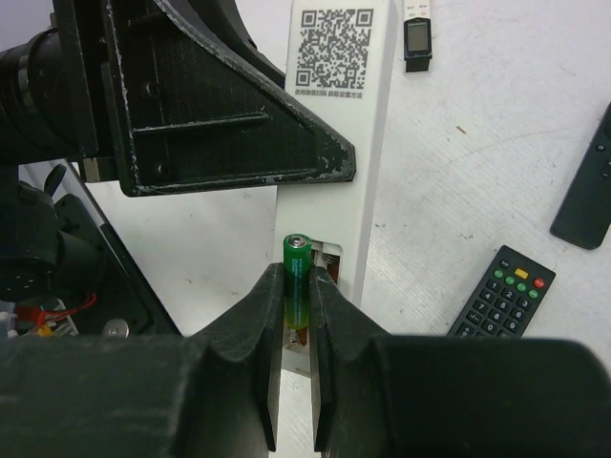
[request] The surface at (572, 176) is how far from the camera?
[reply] About 34.3 cm
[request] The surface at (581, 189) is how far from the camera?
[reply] About 32.8 cm
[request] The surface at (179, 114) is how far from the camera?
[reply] About 14.2 cm
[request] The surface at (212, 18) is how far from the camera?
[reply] About 16.5 cm
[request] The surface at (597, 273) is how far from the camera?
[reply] About 31.4 cm
